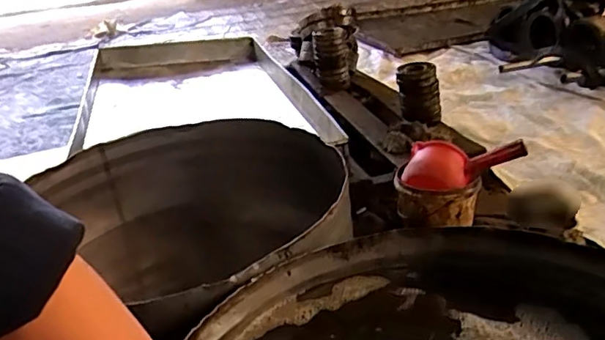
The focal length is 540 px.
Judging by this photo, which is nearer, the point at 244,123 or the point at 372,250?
the point at 372,250

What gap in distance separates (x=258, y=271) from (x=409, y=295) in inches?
7.41

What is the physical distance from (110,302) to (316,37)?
1.803 m

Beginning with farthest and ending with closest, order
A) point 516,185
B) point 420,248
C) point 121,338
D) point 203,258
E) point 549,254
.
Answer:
point 516,185 > point 203,258 > point 420,248 > point 549,254 > point 121,338

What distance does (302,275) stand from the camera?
68.6cm

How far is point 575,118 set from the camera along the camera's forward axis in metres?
1.796

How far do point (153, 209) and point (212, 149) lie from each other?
183 mm

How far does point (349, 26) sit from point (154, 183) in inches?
47.35

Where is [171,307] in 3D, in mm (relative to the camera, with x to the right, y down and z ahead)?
(-152, 160, 629)

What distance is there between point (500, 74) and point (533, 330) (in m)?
1.735

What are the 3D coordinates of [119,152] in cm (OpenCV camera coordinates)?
(-38.6, -3.8, 113.5)

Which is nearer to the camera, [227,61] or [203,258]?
[203,258]

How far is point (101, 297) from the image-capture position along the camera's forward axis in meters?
0.358

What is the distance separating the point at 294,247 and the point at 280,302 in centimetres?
8.2

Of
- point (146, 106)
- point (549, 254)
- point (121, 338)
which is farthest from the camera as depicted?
point (146, 106)

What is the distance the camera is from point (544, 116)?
1.855 meters

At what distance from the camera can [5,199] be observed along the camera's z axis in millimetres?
317

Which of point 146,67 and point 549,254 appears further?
point 146,67

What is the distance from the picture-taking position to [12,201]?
0.321 m

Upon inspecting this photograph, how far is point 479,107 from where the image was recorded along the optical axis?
205.8cm

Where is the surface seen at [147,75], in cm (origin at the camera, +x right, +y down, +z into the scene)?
(-72.8, -44.2, 253.3)

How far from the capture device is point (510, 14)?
247.8 centimetres

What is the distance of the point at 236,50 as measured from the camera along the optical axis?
2.635m
